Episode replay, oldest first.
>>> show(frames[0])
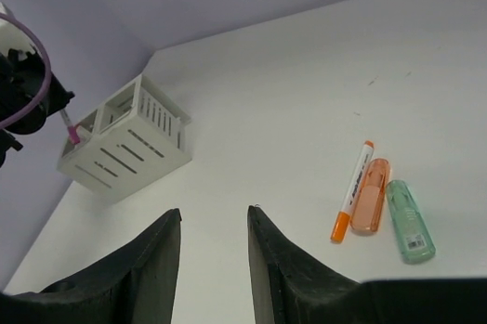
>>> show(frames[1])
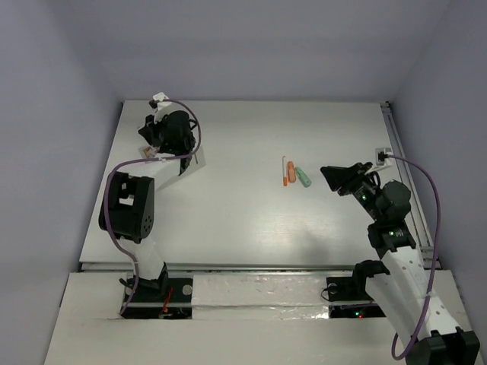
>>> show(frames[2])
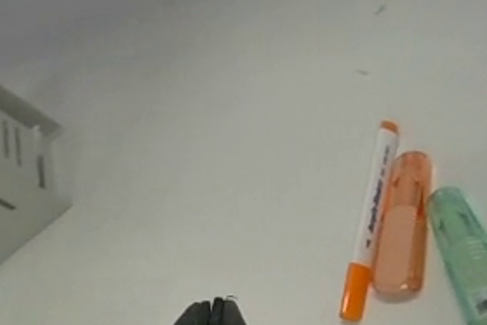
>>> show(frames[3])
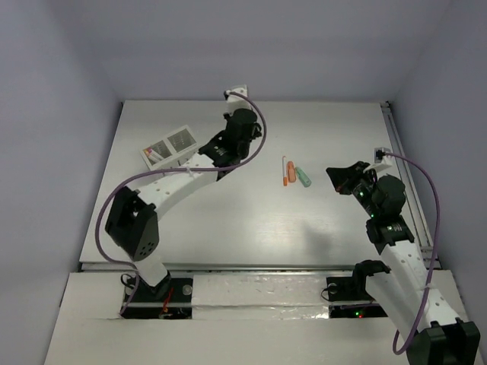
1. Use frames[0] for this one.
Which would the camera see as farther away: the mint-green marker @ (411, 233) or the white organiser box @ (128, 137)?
the white organiser box
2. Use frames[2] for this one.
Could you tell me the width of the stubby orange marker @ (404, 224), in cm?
about 2.4 cm
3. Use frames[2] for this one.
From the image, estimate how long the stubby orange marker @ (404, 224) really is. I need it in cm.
about 8.5 cm
